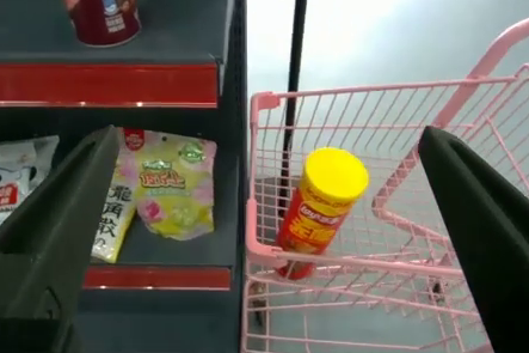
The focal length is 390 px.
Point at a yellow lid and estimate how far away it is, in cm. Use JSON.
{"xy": [334, 169], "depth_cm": 42.1}
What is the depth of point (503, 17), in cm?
224.8
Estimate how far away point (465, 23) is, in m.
2.217
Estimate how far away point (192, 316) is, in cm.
100.4
